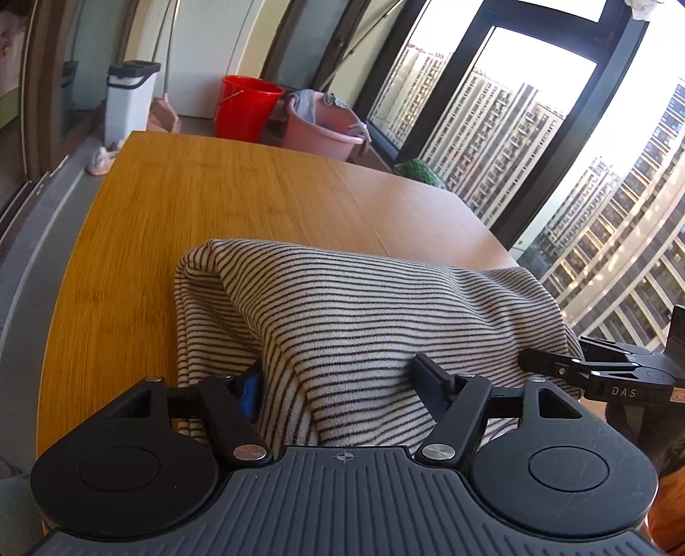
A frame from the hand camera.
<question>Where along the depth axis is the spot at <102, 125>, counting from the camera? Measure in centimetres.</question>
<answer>110 cm</answer>
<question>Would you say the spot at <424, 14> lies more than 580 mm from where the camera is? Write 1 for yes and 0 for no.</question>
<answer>1</answer>
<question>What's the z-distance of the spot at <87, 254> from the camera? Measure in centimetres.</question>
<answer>16 cm</answer>
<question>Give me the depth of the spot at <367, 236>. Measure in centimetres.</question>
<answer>31 cm</answer>
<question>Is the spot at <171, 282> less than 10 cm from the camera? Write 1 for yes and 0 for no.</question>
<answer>0</answer>
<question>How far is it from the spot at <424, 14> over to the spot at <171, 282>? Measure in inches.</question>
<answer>81 in</answer>
